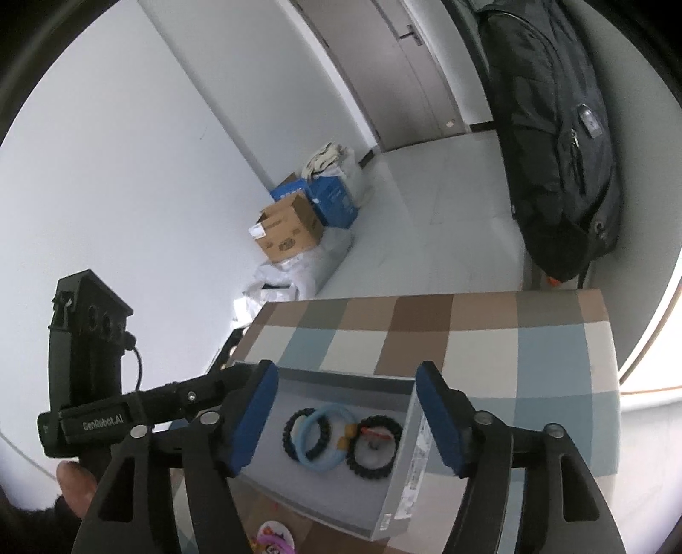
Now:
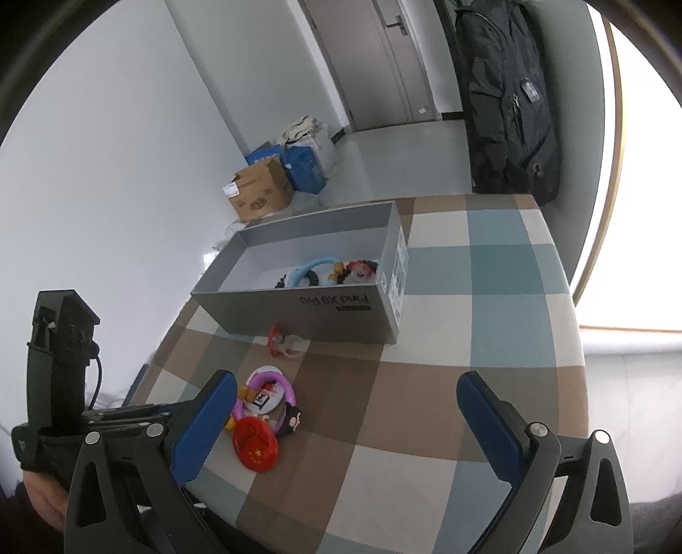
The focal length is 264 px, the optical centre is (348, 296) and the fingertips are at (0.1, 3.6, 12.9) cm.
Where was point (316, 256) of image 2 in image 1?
[331, 400]
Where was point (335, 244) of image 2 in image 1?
[350, 396]
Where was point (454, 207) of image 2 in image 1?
[502, 320]
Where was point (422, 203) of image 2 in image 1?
[461, 305]
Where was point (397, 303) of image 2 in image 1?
[410, 501]
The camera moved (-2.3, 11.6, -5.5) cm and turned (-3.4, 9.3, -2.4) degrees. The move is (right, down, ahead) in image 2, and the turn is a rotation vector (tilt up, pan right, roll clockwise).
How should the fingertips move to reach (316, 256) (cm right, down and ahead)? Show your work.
In image 1: (331, 400)
Lens distortion: small
With the camera's turn undone = (331, 400) rotated by (3.4, -9.3, 2.4) degrees = (284, 383)
Parallax in y = 383 - 256 = 127 px
Pixels from centre = 383 - 296 = 87 px
Depth = (focal length × move down - pixels from centre × move ahead) / parallax = (264 × 11.6 - 87 × (-5.5)) / 127 = (3062.4 - (-478.5)) / 127 = 3540.9 / 127 = 27.9 cm
Right of the camera = (x - centre x) × depth / focal length = (316 - 348) × 27.9 / 264 = -3.4 cm
Down from the camera = (y - centre y) × depth / focal length = (256 - 296) × 27.9 / 264 = -4.2 cm
From the fingertips = (right, down, depth) - fingertips = (-3.4, -4.2, 27.9) - (0.1, 3.6, 12.9) = (-3.5, -7.8, 15.0) cm
Is that point where the fingertips would close? no
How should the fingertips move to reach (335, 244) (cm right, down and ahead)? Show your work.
In image 1: (350, 396)
Lens distortion: small
With the camera's turn undone = (350, 396) rotated by (3.4, -9.3, 2.4) degrees = (303, 379)
Parallax in y = 379 - 244 = 135 px
Pixels from centre = 379 - 296 = 83 px
Depth = (focal length × move down - pixels from centre × move ahead) / parallax = (264 × 11.6 - 83 × (-5.5)) / 135 = (3062.4 - (-456.5)) / 135 = 3518.9 / 135 = 26.1 cm
Right of the camera = (x - centre x) × depth / focal length = (335 - 348) × 26.1 / 264 = -1.3 cm
Down from the camera = (y - centre y) × depth / focal length = (244 - 296) × 26.1 / 264 = -5.1 cm
From the fingertips = (right, down, depth) - fingertips = (-1.3, -5.1, 26.1) - (0.1, 3.6, 12.9) = (-1.4, -8.7, 13.2) cm
Is that point where the fingertips would close? no
